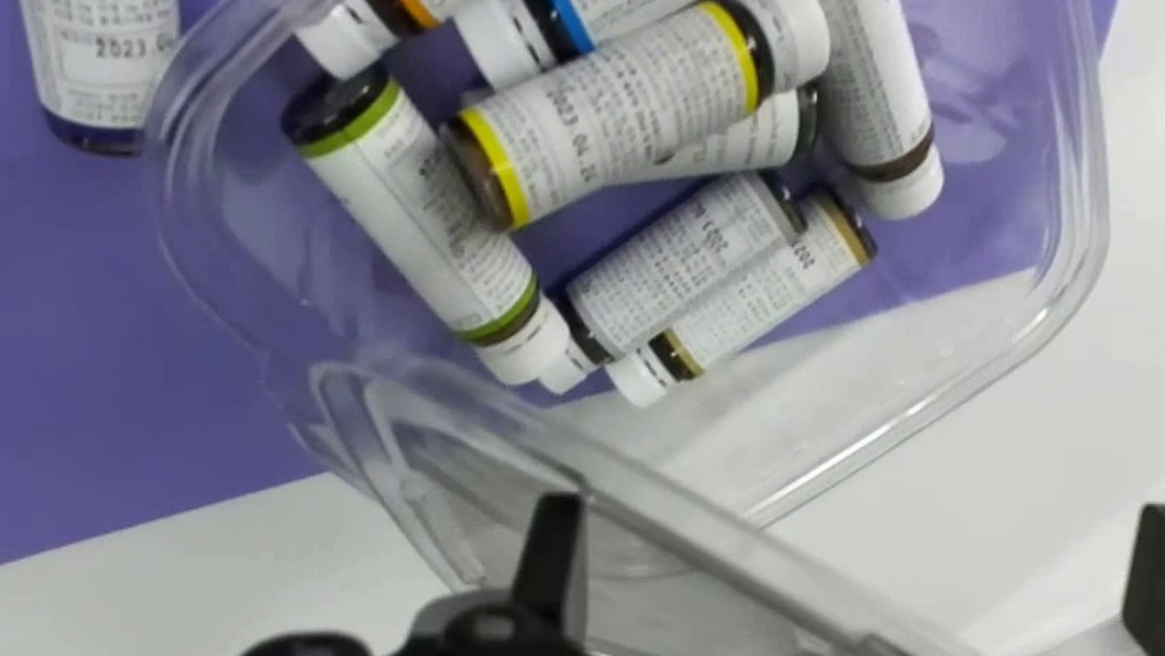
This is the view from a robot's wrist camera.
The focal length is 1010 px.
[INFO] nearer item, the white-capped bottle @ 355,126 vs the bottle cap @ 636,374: the white-capped bottle
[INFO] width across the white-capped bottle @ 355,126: 2cm
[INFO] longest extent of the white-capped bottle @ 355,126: 9cm
